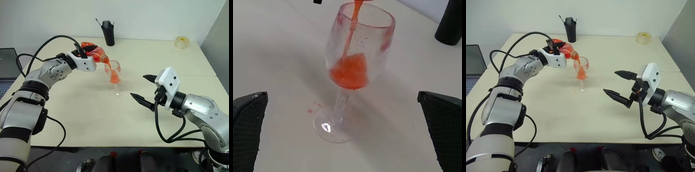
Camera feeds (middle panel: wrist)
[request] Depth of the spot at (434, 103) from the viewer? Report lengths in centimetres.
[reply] Looks like 9.7 centimetres.
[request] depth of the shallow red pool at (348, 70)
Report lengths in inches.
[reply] The camera is 9.6 inches from the shallow red pool at (348, 70).
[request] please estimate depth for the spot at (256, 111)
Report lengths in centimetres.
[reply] Close to 8.7 centimetres.
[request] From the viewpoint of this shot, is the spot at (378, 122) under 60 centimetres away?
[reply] Yes
